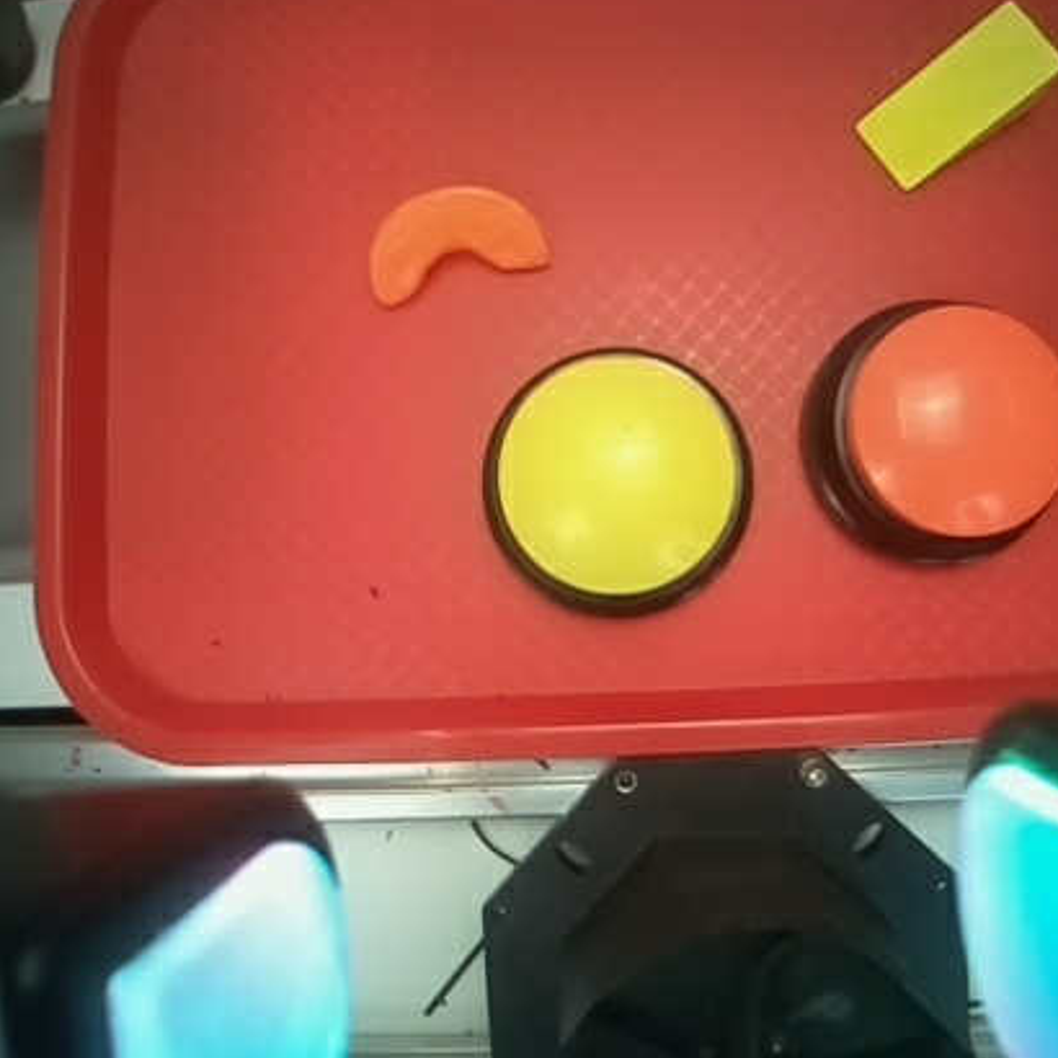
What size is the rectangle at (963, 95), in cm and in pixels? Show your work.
Actual size ≈ 7.0 cm
Opposite edges: (879, 163), (1041, 34)
Size in the image = √((1041 - 879)² + (163 - 34)²) = 207 px
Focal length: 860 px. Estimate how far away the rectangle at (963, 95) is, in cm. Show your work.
Distance from the camera = focal length · actual size / size in the image = 860 · 7.0 / 207 = 29.1 cm
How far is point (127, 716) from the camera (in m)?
0.268
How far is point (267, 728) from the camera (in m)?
0.273
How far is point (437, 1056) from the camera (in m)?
0.276
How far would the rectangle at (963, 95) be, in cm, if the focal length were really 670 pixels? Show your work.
Distance from the camera = focal length · actual size / size in the image = 670 · 7.0 / 207 = 22.7 cm
